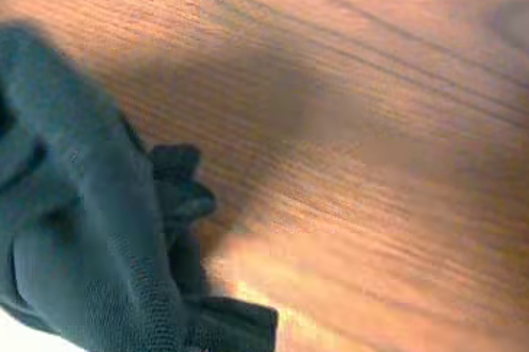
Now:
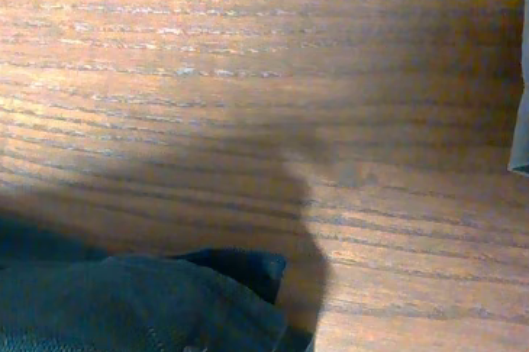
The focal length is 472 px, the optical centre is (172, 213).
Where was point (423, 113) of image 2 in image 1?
[501, 219]
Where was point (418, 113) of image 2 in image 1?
[498, 218]
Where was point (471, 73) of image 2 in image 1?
out of view
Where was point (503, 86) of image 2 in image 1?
out of view
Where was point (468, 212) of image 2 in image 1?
[517, 278]
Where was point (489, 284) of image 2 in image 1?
[521, 321]
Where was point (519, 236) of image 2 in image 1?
out of view
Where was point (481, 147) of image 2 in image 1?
out of view
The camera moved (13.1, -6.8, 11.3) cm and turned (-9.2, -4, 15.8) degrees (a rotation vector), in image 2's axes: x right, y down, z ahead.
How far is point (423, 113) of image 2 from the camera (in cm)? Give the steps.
In image 1: (501, 219)
Lens distortion: small
Corrected for the turn = (501, 219) rotated by (9.2, 4, -15.8) degrees = (540, 39)
Disparity in x = 540 - 423 = 117 px
Pixels from centre = 540 - 172 = 368 px
Depth = (focal length * move right - pixels from centre * move ahead) / disparity = (472 * 13.1 - 368 * 11.3) / 117 = (6183.2 - 4158.4) / 117 = 2024.8 / 117 = 17.3 cm
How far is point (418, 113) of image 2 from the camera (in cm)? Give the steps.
In image 1: (498, 218)
Lens distortion: small
Corrected for the turn = (498, 218) rotated by (9.2, 4, -15.8) degrees = (536, 39)
Disparity in x = 536 - 418 = 118 px
Pixels from centre = 536 - 172 = 364 px
Depth = (focal length * move right - pixels from centre * move ahead) / disparity = (472 * 13.1 - 364 * 11.3) / 118 = (6183.2 - 4113.2) / 118 = 2070 / 118 = 17.5 cm
